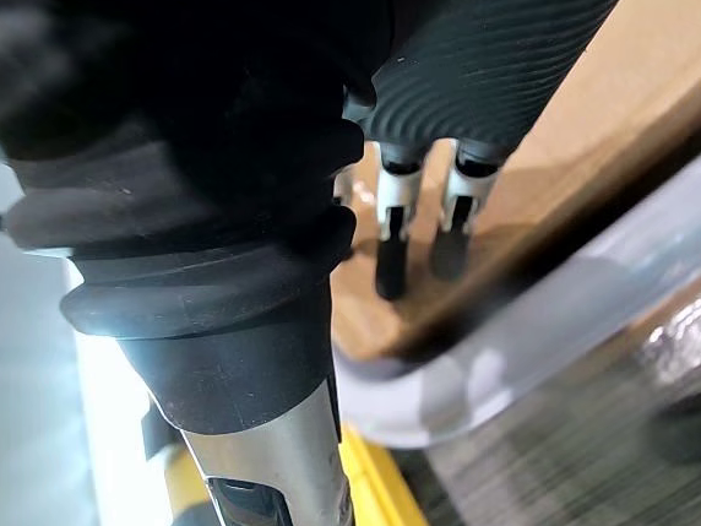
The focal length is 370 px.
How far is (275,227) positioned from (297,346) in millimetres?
25

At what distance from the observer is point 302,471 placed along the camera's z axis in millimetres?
84

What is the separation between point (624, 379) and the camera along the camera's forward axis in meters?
0.509

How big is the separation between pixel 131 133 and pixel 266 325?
0.120 feet

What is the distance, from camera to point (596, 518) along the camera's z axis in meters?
0.492

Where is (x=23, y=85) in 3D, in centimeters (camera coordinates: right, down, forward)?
(-3.7, -2.0, 4.2)

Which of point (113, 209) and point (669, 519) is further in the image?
point (669, 519)

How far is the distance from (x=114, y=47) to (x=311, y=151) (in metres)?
0.030

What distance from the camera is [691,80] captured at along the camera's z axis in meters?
0.145

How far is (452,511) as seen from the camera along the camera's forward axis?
0.579m

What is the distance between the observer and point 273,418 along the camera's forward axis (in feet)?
0.246

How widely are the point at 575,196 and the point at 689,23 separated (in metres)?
0.078

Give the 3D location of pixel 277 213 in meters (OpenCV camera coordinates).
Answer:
(-0.012, -0.008, 0.062)

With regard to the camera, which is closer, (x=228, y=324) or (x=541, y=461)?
(x=228, y=324)

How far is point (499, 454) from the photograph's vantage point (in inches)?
22.27

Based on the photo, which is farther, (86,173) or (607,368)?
(607,368)

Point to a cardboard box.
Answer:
(644,114)

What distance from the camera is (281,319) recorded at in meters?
0.069
